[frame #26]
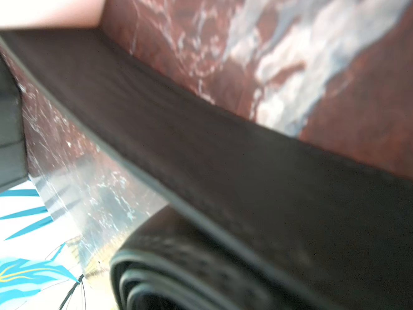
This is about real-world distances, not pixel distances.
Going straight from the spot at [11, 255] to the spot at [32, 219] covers 0.075 meters.
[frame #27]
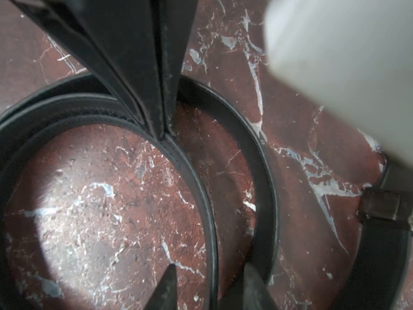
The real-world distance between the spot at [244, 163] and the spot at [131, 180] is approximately 0.084 meters.
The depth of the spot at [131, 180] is 0.149 meters.
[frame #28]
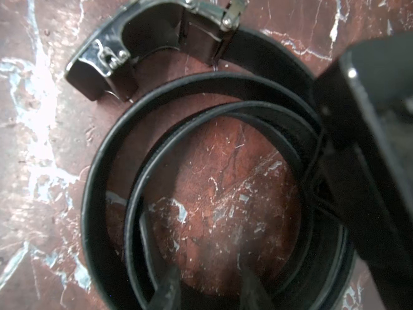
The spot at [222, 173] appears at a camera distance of 0.140 meters.
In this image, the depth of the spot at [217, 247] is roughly 0.140 meters.
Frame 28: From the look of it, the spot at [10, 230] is 0.112 meters from the camera.
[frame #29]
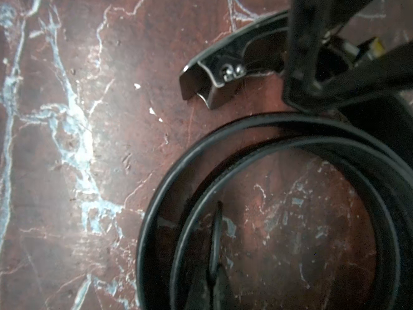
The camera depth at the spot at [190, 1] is 0.119 meters.
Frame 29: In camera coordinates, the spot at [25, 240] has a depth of 0.117 meters.
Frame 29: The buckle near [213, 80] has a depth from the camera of 0.085 meters.
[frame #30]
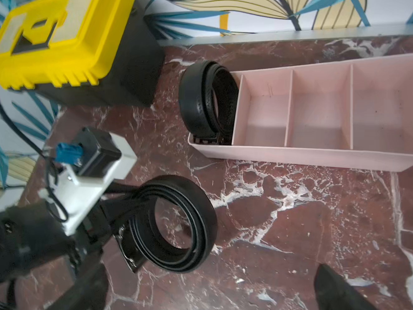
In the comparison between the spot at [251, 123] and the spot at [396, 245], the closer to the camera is the spot at [396, 245].
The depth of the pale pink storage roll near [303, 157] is 0.291 meters.
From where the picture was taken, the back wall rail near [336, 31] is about 0.381 meters away.
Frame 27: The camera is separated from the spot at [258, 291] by 0.076 meters.
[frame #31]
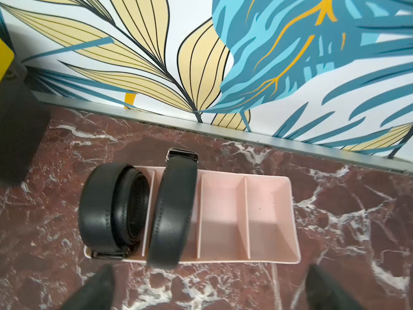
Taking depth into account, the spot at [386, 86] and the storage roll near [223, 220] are 0.328 meters apart.
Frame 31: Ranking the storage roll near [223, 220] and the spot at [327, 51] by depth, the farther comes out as the storage roll near [223, 220].
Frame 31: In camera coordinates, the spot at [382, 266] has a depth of 0.365 meters.
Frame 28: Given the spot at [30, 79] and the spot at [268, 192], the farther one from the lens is the spot at [268, 192].
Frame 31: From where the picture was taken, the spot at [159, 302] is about 0.316 meters away.
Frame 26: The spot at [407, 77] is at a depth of 0.036 meters.
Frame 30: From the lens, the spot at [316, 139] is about 0.318 meters away.
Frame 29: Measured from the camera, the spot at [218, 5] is 0.120 meters away.
